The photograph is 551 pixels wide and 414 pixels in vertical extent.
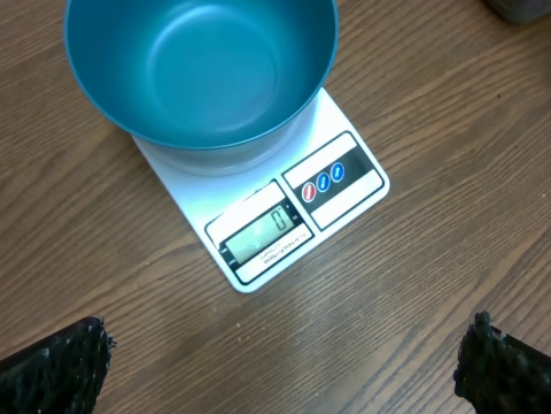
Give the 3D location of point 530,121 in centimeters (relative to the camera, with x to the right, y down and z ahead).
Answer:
(23.8, -8.0, 33.4)

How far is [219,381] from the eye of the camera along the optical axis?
28.8 centimetres

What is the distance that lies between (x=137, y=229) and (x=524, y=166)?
1.124 feet

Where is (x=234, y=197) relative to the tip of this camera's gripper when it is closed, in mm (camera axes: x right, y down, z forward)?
(-34, -42, 198)

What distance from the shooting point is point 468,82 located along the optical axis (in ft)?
1.119

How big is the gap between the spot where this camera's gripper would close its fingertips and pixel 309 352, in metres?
0.215

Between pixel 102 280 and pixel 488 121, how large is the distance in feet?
1.187

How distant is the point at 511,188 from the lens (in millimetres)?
322

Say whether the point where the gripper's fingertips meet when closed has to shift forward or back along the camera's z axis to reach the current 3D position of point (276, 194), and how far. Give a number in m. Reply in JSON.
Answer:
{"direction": "forward", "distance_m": 0.200}

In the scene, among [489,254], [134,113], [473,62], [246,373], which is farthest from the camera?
[473,62]

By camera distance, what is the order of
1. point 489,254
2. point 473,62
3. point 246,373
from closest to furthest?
point 246,373, point 489,254, point 473,62

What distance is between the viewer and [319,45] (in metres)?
0.260

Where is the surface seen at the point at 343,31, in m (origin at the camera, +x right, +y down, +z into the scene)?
(0.065, -0.165, 0.349)

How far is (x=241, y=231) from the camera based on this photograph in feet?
0.954

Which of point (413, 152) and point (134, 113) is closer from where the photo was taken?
point (134, 113)

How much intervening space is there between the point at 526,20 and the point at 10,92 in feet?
1.564

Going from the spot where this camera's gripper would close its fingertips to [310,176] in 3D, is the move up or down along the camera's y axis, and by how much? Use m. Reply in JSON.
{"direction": "up", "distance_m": 0.058}

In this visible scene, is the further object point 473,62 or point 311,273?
point 473,62

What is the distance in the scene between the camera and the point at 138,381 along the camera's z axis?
28.7 cm

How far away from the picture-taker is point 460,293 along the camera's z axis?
0.303m

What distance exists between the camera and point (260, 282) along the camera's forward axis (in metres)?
0.288

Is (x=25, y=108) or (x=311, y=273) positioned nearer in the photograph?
(x=311, y=273)

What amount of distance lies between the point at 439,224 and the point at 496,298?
7.7cm

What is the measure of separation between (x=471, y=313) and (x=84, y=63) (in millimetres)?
337

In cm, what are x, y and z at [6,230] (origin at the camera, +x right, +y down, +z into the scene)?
(-21.7, 1.9, 30.8)

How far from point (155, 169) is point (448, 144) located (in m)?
0.253

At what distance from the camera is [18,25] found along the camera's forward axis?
13.59 inches
